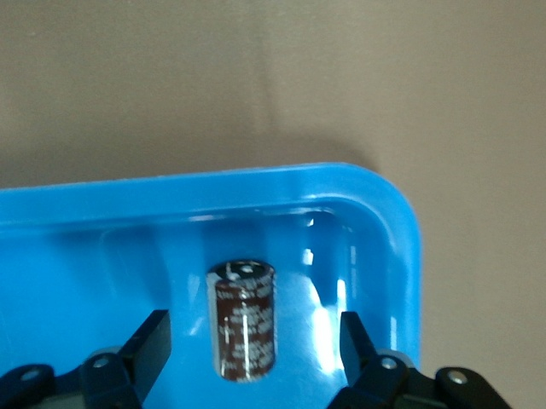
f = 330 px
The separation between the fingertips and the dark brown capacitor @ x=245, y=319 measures 1.4 in.
